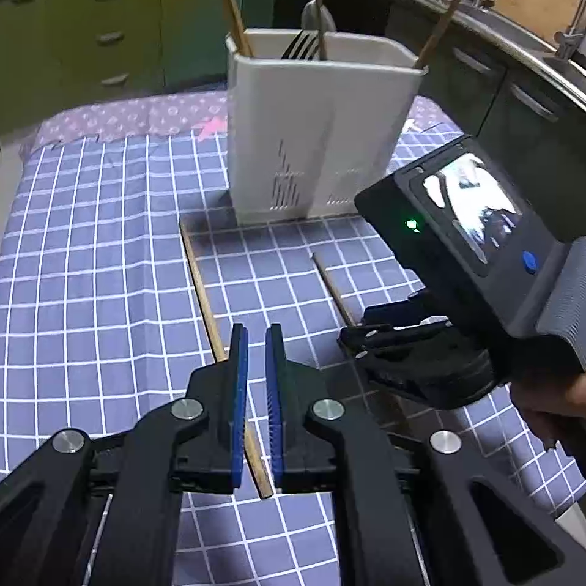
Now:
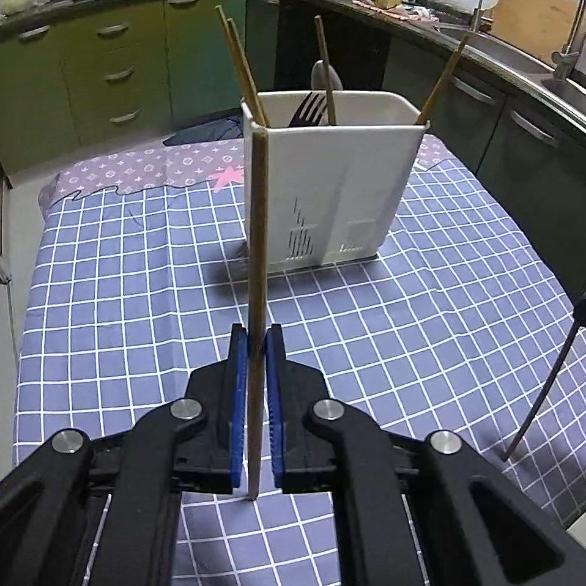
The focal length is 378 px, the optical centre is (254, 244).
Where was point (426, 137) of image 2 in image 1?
[423, 99]
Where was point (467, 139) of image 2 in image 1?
[465, 108]
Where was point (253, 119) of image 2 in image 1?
[237, 52]
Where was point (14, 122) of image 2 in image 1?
[4, 83]
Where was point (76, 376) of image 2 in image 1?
[42, 328]
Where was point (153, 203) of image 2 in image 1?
[134, 151]
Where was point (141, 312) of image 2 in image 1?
[114, 261]
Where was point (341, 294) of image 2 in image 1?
[327, 248]
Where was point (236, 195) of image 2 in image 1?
[221, 145]
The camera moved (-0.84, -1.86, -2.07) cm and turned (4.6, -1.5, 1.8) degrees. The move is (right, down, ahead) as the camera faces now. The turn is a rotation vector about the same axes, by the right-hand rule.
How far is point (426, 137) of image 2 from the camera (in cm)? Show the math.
Match in image 1: (423, 99)
Lens distortion: too large to triangulate
Depth ~ 56.8 cm
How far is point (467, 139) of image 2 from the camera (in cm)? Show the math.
Match in image 1: (465, 108)
Lens distortion: too large to triangulate
Depth ~ 84.5 cm
